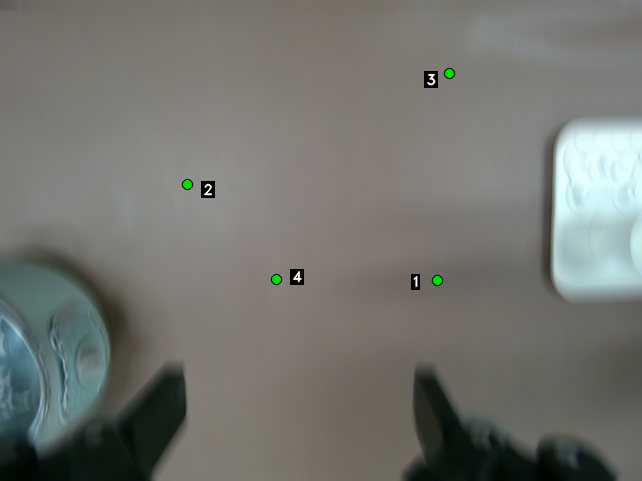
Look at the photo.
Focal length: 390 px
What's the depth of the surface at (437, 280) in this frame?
Close to 52.6 cm.
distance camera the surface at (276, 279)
Maybe 52.3 cm.
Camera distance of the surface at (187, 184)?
It's roughly 50.9 cm from the lens.
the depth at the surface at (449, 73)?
The camera is 50.2 cm from the surface at (449, 73).
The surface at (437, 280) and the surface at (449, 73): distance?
Looks like 27.3 cm.
